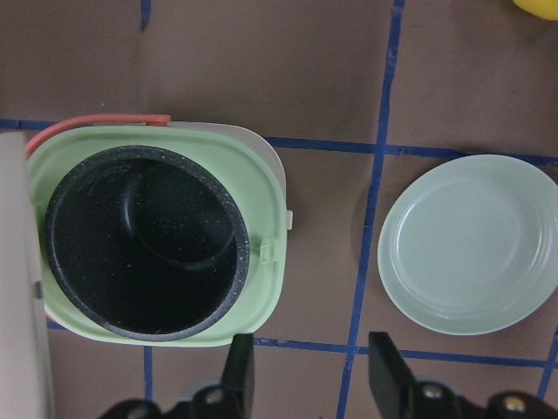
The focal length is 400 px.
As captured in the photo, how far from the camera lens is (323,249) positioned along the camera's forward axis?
453 mm

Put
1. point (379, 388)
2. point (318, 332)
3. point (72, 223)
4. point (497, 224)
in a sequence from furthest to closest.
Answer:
1. point (318, 332)
2. point (497, 224)
3. point (72, 223)
4. point (379, 388)

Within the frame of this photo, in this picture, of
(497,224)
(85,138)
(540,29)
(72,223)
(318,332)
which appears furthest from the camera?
(318,332)

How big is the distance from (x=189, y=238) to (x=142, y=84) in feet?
0.547

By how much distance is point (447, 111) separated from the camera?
1.344 feet

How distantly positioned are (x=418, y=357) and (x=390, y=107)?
0.972 feet

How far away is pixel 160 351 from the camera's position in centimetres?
49.5

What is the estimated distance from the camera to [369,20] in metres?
0.390

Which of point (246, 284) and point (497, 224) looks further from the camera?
point (497, 224)

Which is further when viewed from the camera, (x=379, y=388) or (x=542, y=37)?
(x=542, y=37)

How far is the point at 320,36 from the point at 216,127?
0.135m

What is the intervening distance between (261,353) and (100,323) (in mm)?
249

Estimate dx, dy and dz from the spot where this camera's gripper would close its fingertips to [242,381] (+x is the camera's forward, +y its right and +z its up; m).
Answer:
(-0.038, -0.023, 0.007)

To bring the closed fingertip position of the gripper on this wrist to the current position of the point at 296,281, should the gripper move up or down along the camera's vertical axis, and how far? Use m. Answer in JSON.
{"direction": "down", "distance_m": 0.026}

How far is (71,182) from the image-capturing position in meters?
0.261

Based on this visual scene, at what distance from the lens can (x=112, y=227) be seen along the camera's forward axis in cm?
34.7

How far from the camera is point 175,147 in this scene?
0.818 ft

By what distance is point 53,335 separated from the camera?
19.43 inches

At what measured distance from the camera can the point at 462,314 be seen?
0.455 meters

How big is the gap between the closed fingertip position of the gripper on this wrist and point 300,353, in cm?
35.0

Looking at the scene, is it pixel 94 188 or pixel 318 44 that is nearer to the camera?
pixel 94 188

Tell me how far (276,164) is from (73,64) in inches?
9.52

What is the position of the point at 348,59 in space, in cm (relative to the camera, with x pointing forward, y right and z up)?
(40.0, 6.4, 14.6)

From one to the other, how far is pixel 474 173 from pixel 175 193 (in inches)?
11.82

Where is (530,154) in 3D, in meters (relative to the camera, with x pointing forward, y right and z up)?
(0.418, 0.256, 0.055)

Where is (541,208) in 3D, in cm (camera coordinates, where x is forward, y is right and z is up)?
(42.0, 27.0, -0.1)

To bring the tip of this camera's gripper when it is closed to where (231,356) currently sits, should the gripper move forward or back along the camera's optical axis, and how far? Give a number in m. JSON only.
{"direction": "back", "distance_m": 0.022}
